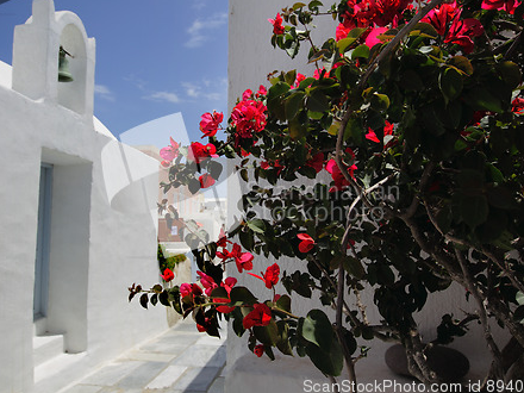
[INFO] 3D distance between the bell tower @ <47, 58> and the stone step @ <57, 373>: 2.98 m
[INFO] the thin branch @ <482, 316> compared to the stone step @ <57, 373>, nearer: the thin branch
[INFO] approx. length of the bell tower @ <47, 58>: 1.27 m
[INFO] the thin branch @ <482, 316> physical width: 0.03 m
